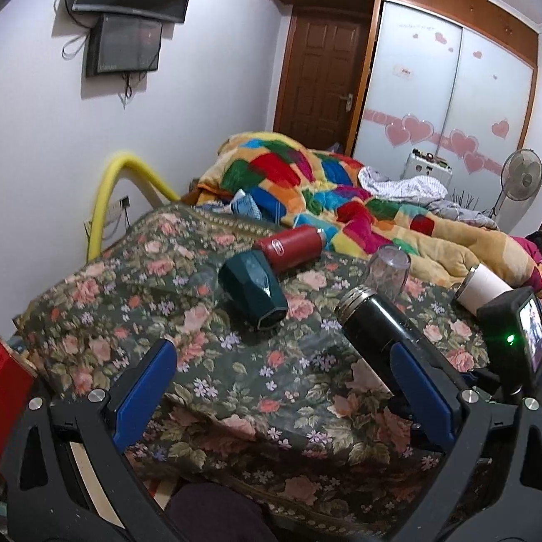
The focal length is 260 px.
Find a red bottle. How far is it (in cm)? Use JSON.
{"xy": [288, 249], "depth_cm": 38.0}
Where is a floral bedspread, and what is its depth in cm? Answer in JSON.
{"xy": [282, 415], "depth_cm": 23.7}
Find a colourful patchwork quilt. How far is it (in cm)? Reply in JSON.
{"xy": [298, 185], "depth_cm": 80.1}
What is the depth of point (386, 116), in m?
1.719
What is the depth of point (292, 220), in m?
0.677
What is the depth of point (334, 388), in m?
0.266
